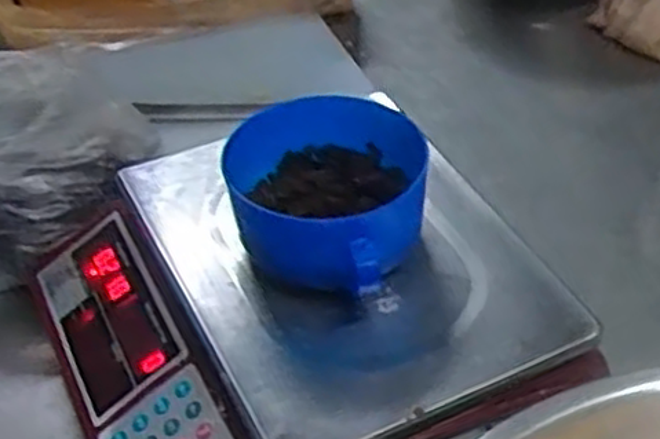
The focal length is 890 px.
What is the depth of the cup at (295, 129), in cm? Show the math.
Edges: (220, 166), (429, 166)
Real span: about 13.4 cm
Span in the image = 429 - 220 = 209 px
Depth = focal length * real span / span in the image = 890 * 13.4 / 209 = 57.1 cm
